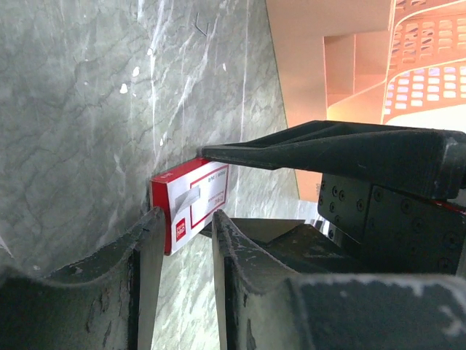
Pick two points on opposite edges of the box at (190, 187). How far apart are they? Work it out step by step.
True size ~ 4.0 cm
Endpoints: (184, 163), (201, 229)
Apparent size = sqrt((201 - 184)**2 + (229 - 163)**2) = 68 px
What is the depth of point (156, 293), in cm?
12.5
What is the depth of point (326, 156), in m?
0.14
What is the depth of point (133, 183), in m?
0.14
